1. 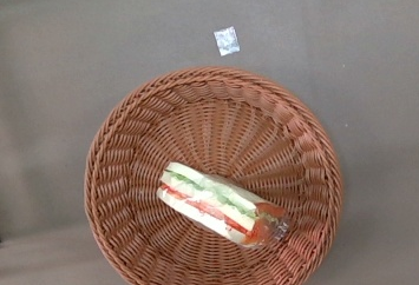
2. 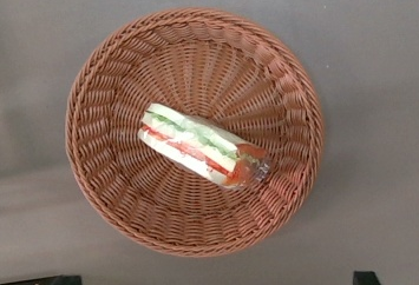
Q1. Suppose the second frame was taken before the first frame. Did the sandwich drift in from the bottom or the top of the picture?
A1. the top

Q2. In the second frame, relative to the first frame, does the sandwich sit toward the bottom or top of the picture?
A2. top

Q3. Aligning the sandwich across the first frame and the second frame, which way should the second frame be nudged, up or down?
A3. down

